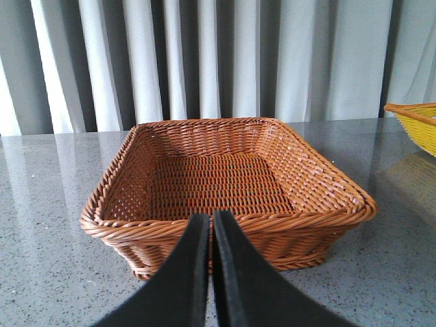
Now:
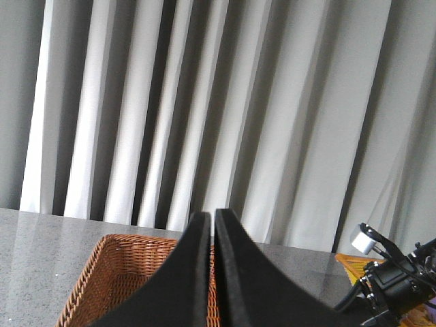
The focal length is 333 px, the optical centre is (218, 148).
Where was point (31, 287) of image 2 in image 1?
[78, 181]
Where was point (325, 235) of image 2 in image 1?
[370, 100]
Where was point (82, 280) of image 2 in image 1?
[121, 153]
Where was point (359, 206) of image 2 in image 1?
[404, 61]
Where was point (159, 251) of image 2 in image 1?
[195, 131]
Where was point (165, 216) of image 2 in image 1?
[197, 115]
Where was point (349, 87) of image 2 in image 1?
out of view
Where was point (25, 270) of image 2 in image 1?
[69, 171]
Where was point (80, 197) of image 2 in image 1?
[108, 111]
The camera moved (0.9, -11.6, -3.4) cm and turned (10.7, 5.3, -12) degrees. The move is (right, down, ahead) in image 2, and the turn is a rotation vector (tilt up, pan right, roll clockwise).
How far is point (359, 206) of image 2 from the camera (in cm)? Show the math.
Match in image 1: (404, 61)
Lens distortion: small
With the camera's turn undone = (404, 61) rotated by (-10.7, -5.3, 12) degrees = (369, 162)
Parallax in y = 162 − 206 = -44 px
Pixels from centre = 162 − 148 = 14 px
Depth = (focal length × move down − pixels from centre × move ahead) / parallax = (333 × (-11.6) − 14 × (-3.4)) / (-44) = (-3862.8 − (-47.6)) / (-44) = -3815.2 / (-44) = 86.7 cm
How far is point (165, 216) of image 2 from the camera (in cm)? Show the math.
Match in image 1: (197, 115)
Lens distortion: small
With the camera's turn undone = (197, 115) rotated by (-10.7, -5.3, 12) degrees = (167, 170)
Parallax in y = 170 − 216 = -46 px
Pixels from centre = 170 − 148 = 22 px
Depth = (focal length × move down − pixels from centre × move ahead) / parallax = (333 × (-11.6) − 22 × (-3.4)) / (-46) = (-3862.8 − (-74.8)) / (-46) = -3788 / (-46) = 82.3 cm
